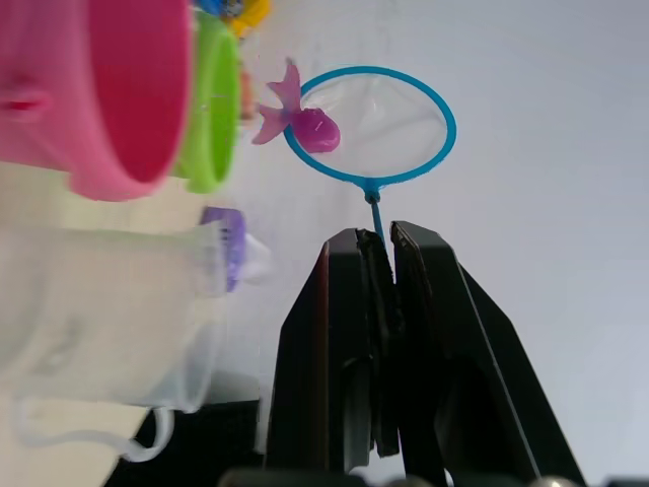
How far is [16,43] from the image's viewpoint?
0.102m

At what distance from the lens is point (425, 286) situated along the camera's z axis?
6.6 cm

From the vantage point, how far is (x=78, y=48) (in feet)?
0.355

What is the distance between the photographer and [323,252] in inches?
3.03

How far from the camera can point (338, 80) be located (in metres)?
0.205

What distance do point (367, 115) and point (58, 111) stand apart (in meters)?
0.122

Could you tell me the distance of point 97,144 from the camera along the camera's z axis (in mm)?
125

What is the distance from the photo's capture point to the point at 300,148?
0.552 feet

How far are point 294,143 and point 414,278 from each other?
4.31 inches

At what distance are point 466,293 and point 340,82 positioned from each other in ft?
0.492

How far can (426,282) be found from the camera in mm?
66

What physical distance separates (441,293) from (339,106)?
0.137 metres

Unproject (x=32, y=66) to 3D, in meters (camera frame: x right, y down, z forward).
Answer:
(-0.077, -0.046, 0.104)

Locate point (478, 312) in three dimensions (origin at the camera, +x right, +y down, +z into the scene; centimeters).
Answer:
(2.5, 1.2, 6.4)

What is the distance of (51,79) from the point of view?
106mm

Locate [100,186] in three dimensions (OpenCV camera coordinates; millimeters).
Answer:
(-80, -19, 141)

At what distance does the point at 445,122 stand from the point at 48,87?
0.150 m
